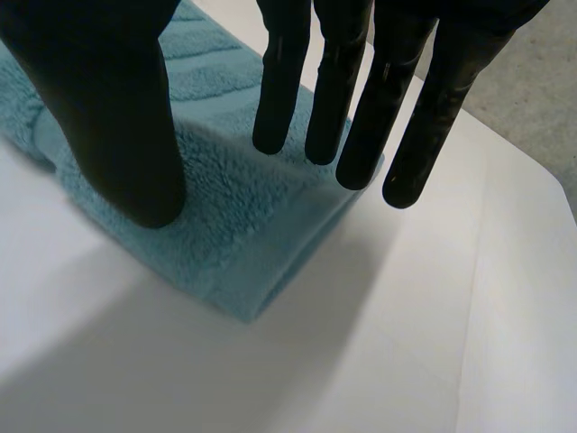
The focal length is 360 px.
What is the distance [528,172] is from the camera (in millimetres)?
478

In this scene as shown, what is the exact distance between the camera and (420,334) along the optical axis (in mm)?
168

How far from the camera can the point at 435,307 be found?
7.27 inches

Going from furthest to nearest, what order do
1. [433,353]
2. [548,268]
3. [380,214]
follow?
[548,268], [380,214], [433,353]

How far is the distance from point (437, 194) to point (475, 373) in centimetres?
14.4

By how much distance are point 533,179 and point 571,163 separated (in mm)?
141

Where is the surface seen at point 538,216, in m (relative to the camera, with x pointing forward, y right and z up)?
(0.363, 0.261, -0.004)

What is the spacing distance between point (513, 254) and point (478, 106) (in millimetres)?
391

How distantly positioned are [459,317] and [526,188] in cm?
31.0

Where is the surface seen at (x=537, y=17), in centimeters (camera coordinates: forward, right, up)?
(49.4, 35.4, 27.5)

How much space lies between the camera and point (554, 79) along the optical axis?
51.3cm

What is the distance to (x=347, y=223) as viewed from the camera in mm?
195

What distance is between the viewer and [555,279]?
28.1 centimetres

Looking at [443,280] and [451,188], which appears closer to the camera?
[443,280]

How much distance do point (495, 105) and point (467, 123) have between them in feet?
0.27

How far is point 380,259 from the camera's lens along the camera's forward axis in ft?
0.62

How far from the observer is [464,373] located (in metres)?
0.16

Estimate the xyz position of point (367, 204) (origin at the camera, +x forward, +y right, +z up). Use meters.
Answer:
(0.214, 0.049, 0.006)

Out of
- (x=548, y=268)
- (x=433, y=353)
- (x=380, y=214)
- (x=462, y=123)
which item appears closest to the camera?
(x=433, y=353)

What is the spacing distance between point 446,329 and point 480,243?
0.344ft

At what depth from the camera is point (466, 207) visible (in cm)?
28.5

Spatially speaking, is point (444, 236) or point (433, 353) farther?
point (444, 236)
